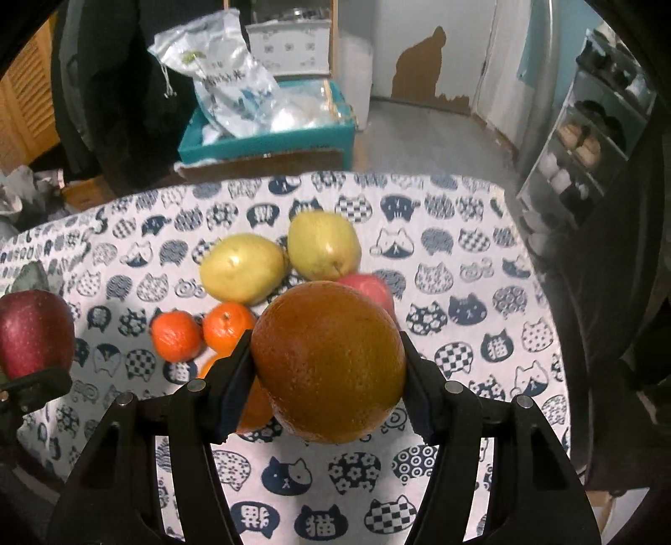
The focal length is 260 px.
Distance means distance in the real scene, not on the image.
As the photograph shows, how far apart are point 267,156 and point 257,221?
230mm

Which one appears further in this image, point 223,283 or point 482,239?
point 482,239

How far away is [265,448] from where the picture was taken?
171 millimetres

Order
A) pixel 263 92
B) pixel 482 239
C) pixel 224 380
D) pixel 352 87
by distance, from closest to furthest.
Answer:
pixel 224 380 → pixel 482 239 → pixel 263 92 → pixel 352 87

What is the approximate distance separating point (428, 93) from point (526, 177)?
79.1 centimetres

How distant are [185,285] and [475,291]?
306 millimetres

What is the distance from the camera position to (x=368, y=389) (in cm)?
7.1

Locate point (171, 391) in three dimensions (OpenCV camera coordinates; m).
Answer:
(-0.142, 0.112, 0.192)

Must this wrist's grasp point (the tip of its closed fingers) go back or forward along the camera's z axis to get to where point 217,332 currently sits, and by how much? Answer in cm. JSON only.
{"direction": "forward", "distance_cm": 6.0}

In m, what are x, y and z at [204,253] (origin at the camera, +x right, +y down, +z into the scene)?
(-0.134, -0.020, 0.269)

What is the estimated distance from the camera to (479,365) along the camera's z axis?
200 millimetres

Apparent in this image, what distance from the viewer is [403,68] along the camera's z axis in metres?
1.108

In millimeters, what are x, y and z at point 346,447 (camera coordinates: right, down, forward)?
(17, 141, 173)

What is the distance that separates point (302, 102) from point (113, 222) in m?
0.400

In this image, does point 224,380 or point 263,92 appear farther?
point 263,92

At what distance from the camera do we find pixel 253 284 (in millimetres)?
210

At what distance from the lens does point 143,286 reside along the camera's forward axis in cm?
24.3

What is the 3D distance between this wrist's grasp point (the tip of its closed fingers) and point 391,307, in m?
0.068

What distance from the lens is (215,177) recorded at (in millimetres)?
468

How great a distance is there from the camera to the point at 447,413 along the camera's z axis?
6.3 cm

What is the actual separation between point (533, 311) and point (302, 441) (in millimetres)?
256

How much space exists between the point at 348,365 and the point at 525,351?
0.769 feet

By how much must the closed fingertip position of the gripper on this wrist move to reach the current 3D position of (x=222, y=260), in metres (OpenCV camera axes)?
(-0.085, -0.046, 0.073)

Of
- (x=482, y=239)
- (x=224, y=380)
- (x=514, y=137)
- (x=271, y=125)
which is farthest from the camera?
(x=514, y=137)

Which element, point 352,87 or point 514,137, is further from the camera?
point 514,137

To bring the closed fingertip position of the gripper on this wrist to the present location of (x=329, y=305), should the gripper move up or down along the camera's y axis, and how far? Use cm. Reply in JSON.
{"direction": "up", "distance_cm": 2.5}

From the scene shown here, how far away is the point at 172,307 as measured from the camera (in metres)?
0.237
